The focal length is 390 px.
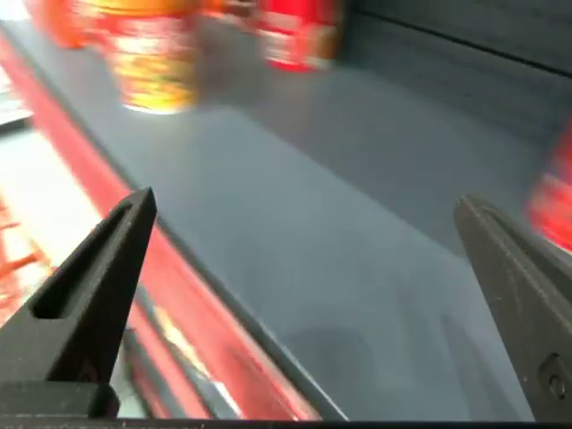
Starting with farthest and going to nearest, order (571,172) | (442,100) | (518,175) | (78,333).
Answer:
(442,100), (518,175), (571,172), (78,333)

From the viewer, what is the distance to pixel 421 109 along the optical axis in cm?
38.5

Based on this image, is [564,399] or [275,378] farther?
[275,378]

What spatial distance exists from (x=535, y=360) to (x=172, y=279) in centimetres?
22.3

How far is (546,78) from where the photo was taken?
323mm

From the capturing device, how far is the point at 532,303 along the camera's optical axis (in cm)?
8.8

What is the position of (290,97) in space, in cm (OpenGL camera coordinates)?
(0.4, 11.9, -39.8)

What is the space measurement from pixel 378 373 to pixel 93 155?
0.270 m

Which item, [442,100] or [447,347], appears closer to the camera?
[447,347]

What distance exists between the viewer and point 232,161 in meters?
0.323

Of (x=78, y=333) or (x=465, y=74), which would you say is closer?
(x=78, y=333)

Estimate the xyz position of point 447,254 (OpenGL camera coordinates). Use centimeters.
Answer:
(10.5, -2.6, -26.0)

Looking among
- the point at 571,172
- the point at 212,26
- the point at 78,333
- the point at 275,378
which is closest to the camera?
the point at 78,333

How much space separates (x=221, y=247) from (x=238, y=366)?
76 mm

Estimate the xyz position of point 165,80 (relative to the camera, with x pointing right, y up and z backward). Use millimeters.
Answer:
(-105, 116, -340)

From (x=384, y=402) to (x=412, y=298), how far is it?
0.213 ft

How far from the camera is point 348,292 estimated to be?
0.238 m

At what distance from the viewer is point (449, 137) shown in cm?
35.1

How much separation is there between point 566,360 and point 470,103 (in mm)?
355

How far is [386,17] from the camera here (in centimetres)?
40.7

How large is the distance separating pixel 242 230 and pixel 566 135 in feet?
0.921

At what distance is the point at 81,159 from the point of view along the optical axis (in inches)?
13.28

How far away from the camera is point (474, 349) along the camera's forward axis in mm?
215
